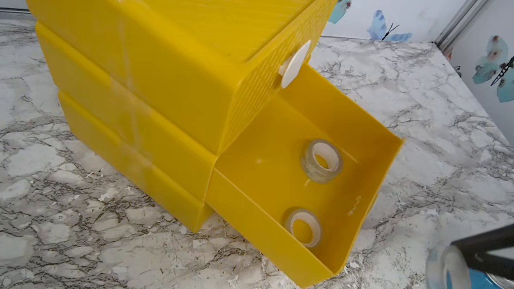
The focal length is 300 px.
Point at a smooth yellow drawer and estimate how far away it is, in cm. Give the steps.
Position in the image: (139, 124)
Endpoints: (42, 48), (209, 180)
Size in pixels = √((209 - 42)² + (180 - 48)²) = 213 px
Real size ≈ 19.2 cm
Distance from the camera = focal length · real size / size in pixels = 300 · 19.2 / 213 = 27.0 cm
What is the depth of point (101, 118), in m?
0.299
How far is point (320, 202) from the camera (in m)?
0.331
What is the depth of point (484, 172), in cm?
54.7
